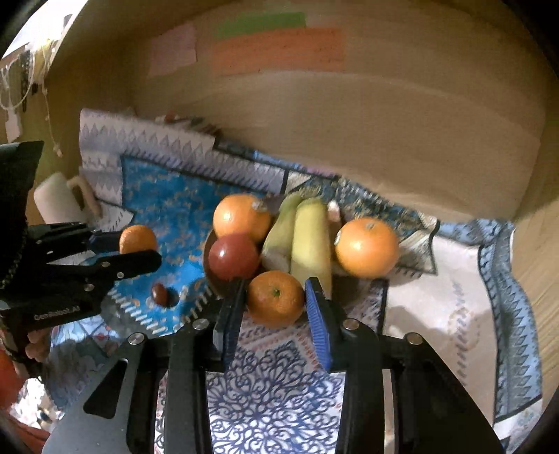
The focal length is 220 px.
Operator: Does the patterned tablecloth at pixel (436,301) or the point at (267,184) sit farther from the camera?
Robot: the point at (267,184)
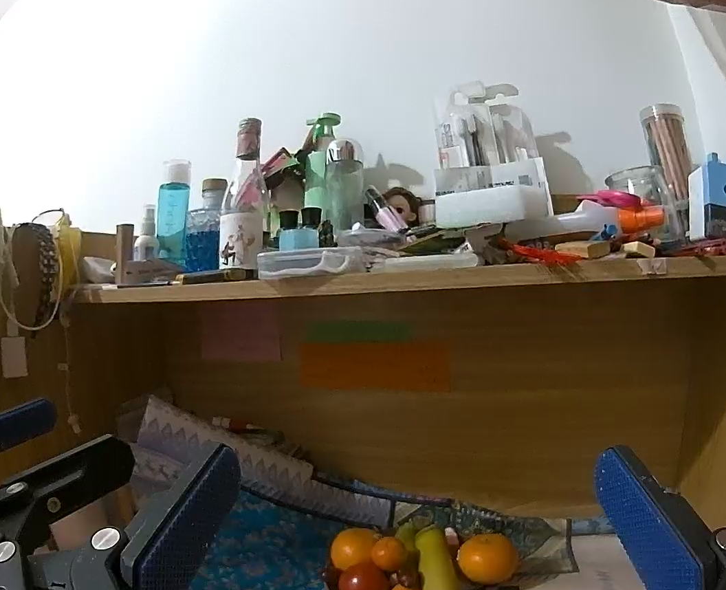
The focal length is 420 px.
Operator: Does the point at (96,295) or the point at (425,71) sit farther from the camera?
Robot: the point at (425,71)
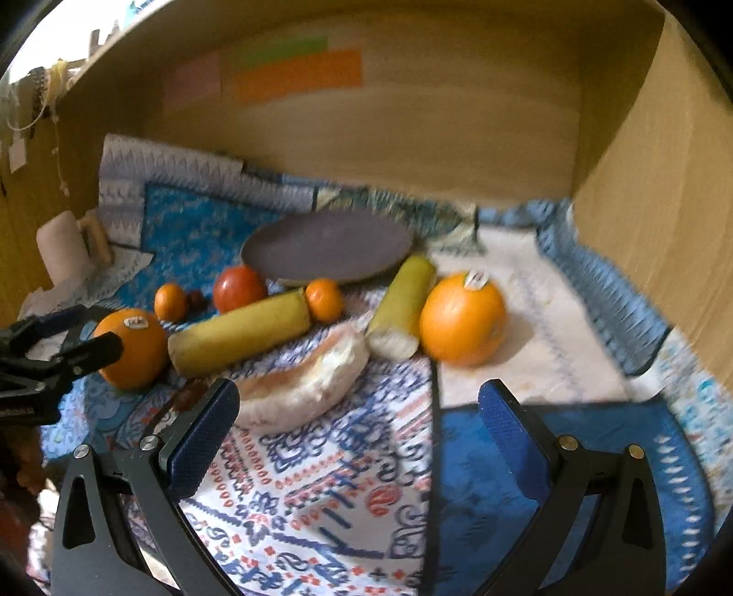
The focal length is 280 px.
Operator: Does the pomelo segment at pixel (303,381) or the point at (548,357) sit farther from the camera?
Robot: the point at (548,357)
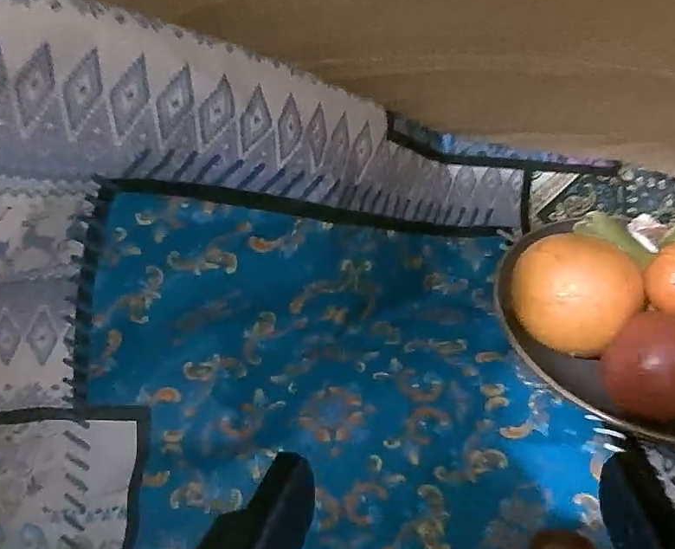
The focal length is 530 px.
Operator: Does the point at (387,43) or the point at (485,394) sit farther from the camera?
Robot: the point at (387,43)
